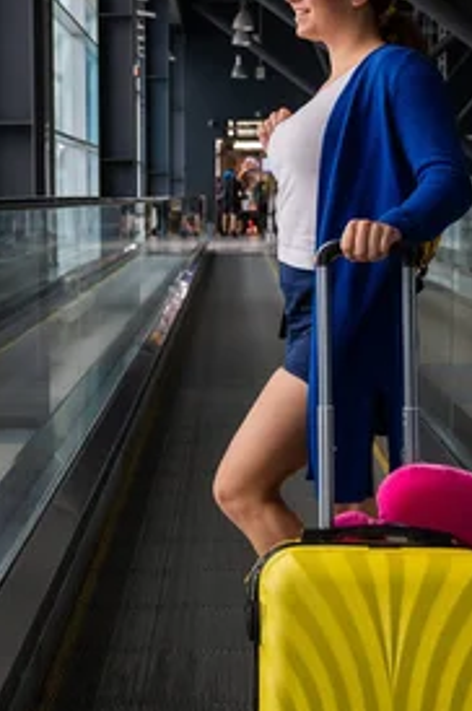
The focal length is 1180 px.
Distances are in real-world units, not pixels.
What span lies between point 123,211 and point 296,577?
10962mm

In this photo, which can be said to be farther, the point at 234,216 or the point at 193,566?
the point at 234,216

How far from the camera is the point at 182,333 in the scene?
10.9 meters

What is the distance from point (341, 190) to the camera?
2.44m

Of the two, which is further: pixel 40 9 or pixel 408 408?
pixel 40 9

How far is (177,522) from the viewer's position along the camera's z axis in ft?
16.0

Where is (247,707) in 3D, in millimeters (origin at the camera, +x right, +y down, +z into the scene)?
(26, 926, 3245)

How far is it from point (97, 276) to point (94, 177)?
679 inches

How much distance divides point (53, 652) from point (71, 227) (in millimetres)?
4324

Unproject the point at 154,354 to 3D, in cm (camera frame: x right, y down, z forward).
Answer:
(-58, -1, 843)

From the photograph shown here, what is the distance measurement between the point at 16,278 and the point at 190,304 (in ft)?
26.7

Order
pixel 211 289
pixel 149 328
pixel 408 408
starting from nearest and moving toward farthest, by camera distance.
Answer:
pixel 408 408, pixel 149 328, pixel 211 289

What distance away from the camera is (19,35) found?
27.3 feet

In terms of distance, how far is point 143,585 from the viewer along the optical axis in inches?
163

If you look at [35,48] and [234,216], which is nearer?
[35,48]

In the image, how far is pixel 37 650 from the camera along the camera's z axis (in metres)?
3.34

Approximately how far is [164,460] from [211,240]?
26.1 meters

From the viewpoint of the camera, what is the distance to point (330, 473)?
225 centimetres

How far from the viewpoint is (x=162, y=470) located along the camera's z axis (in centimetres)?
570

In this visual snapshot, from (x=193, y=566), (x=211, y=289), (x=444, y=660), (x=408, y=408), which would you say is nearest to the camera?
(x=444, y=660)

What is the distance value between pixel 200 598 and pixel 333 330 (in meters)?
1.84

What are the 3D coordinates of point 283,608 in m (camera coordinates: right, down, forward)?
(0.08, 0.41, 1.98)

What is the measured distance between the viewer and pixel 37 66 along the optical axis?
832 cm
